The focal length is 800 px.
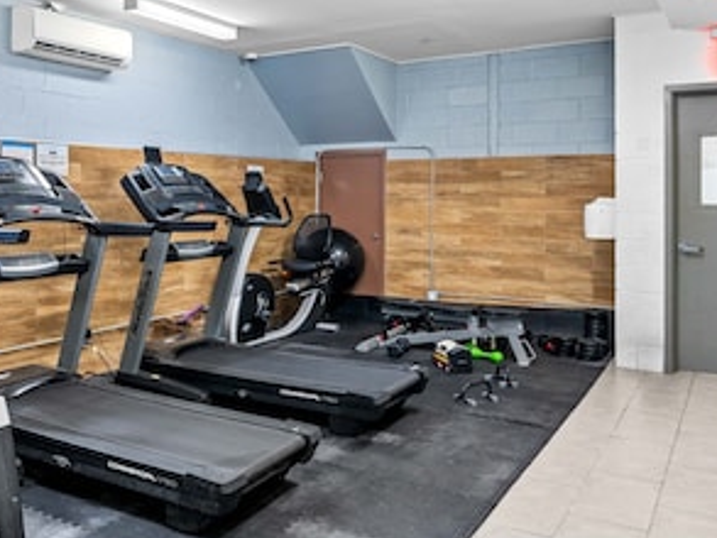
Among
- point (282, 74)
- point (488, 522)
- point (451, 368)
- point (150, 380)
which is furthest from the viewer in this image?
point (282, 74)

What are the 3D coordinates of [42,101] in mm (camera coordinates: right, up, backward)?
(-2286, 1212, -5469)

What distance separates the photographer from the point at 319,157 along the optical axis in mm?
8855

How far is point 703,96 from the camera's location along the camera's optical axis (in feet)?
21.0

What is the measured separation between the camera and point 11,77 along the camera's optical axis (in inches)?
205

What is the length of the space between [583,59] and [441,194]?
70.2 inches

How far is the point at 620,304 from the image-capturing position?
6.59 meters

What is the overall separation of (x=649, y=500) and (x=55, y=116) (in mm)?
4424

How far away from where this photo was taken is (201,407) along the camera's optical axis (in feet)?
14.2

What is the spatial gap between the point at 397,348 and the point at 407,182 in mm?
2287

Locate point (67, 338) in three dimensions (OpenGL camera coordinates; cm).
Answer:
(-177, -42, -470)

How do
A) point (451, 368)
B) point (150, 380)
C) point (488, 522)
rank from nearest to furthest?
point (488, 522) < point (150, 380) < point (451, 368)

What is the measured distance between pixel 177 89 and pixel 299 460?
4.07 m

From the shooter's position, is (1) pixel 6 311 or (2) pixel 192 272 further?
(2) pixel 192 272

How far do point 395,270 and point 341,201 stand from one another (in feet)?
3.26

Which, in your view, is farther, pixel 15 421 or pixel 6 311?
pixel 6 311

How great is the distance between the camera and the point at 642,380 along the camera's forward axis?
6.24 meters

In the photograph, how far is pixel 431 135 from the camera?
820 cm

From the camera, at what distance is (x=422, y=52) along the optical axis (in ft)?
25.4

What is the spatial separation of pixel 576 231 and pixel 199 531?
16.9ft

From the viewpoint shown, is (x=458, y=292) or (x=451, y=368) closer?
(x=451, y=368)

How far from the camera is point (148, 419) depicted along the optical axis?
4.06 metres

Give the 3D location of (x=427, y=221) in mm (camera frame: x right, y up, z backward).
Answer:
(651, 497, -8246)
